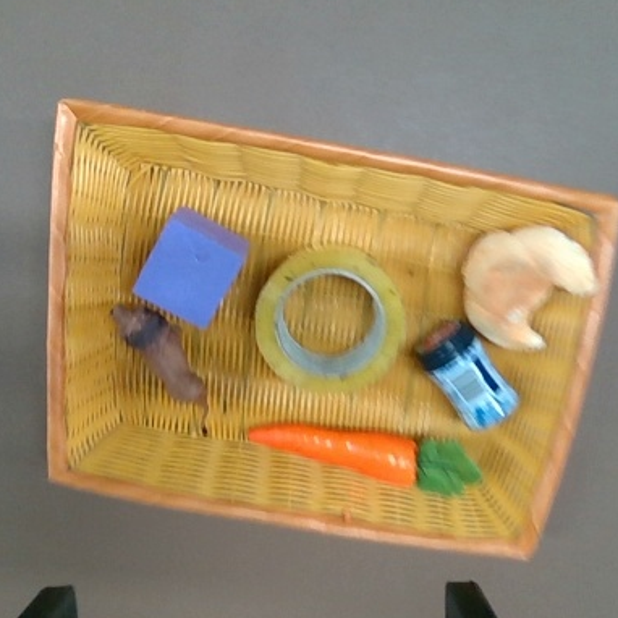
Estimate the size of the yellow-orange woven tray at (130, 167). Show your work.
Real size ≈ 39.8 cm
Edge pixels: (49, 290), (586, 385)
Size in the image = √((586 − 49)² + (385 − 290)²) = 545 px
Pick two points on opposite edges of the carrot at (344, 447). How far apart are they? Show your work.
Real size ≈ 13.8 cm
Edge pixels: (256, 428), (417, 464)
Size in the image = √((417 − 256)² + (464 − 428)²) = 165 px
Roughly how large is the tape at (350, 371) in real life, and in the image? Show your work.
Real size ≈ 11.1 cm
Edge pixels: (256, 320), (405, 320)
Size in the image = 405 − 256 = 149 px
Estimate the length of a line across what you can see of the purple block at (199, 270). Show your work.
Real size ≈ 5.8 cm
Edge pixels: (155, 247), (229, 287)
Size in the image = √((229 − 155)² + (287 − 247)²) = 84 px
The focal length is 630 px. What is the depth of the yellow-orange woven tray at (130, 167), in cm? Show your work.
Distance from the camera = focal length × real size / size in the image = 630 × 39.8 / 545 = 46.0 cm
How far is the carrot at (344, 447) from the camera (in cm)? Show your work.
Distance from the camera = focal length × real size / size in the image = 630 × 13.8 / 165 = 52.7 cm
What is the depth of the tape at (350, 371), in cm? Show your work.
Distance from the camera = focal length × real size / size in the image = 630 × 11.1 / 149 = 46.9 cm
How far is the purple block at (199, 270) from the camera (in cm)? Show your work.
Distance from the camera = focal length × real size / size in the image = 630 × 5.8 / 84 = 43.5 cm
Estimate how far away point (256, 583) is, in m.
0.582
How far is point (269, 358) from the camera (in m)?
0.477
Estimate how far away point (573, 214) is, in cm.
44.2
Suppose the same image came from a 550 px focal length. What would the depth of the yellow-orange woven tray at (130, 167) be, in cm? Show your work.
Distance from the camera = focal length × real size / size in the image = 550 × 39.8 / 545 = 40.2 cm
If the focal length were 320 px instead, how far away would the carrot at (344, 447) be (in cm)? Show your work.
Distance from the camera = focal length × real size / size in the image = 320 × 13.8 / 165 = 26.8 cm
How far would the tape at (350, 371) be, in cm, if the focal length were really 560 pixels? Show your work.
Distance from the camera = focal length × real size / size in the image = 560 × 11.1 / 149 = 41.7 cm
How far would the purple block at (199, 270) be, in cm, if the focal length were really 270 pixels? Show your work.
Distance from the camera = focal length × real size / size in the image = 270 × 5.8 / 84 = 18.6 cm
